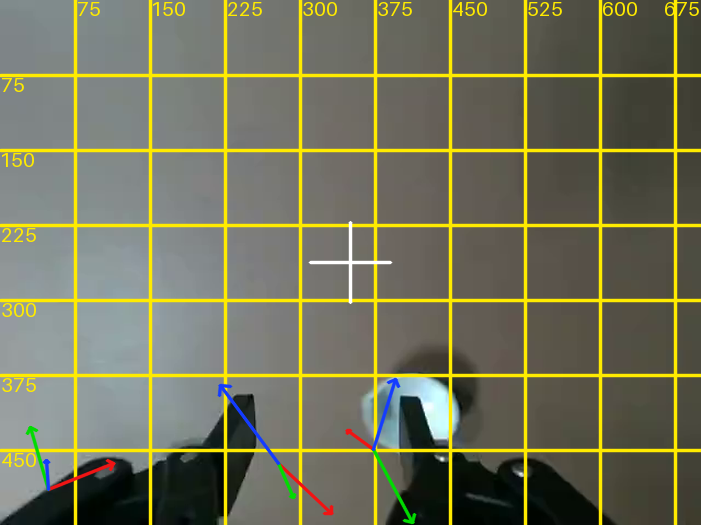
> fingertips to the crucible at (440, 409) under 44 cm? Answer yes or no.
yes
